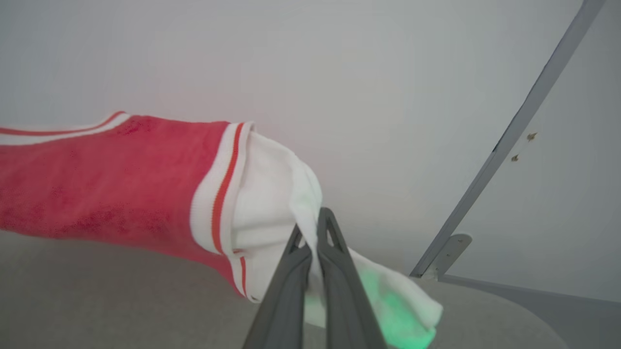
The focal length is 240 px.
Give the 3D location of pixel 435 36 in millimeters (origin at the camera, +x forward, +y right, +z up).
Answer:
(223, 120, 130)

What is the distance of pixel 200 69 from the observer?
257 mm

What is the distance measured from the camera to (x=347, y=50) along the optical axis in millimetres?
236

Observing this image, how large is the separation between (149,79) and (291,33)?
6.66 inches

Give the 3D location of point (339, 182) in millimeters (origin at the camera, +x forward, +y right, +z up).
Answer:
(331, 42, -13)

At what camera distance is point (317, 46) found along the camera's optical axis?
0.236 m

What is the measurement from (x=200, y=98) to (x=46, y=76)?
19.2cm

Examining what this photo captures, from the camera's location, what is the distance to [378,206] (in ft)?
1.152

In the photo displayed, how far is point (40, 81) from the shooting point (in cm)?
27.5

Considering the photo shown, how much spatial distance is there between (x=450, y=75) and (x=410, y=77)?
0.041 m

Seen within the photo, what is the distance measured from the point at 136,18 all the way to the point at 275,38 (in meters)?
0.141

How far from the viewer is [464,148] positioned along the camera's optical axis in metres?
0.291

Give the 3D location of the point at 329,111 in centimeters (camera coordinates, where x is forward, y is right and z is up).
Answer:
(27.4, 2.4, 7.1)

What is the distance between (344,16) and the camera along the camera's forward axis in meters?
0.219

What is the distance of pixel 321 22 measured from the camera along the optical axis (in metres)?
0.223

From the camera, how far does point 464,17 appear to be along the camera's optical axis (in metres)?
0.212

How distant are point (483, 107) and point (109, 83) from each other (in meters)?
0.425
